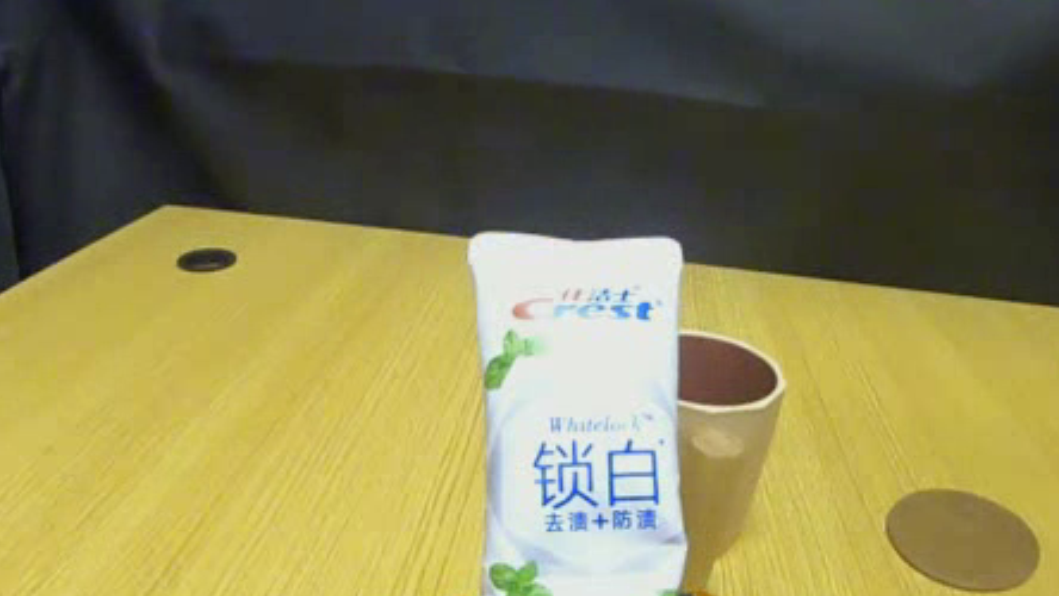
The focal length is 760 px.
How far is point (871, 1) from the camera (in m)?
0.591
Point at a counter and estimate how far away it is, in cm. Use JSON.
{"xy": [115, 497], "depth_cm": 31.0}
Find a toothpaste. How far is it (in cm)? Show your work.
Location: (578, 547)
Endpoints: (485, 572), (686, 569)
Span in pixels = √((686 − 485)² + (572 − 569)²) = 201 px
Actual span ≈ 3.6 cm
Depth = focal length × actual span ÷ span in pixels = 760 × 3.6 ÷ 201 = 13.6 cm
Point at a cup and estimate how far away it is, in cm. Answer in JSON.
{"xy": [721, 437], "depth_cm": 29.9}
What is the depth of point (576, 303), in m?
0.140
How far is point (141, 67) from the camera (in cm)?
63.9
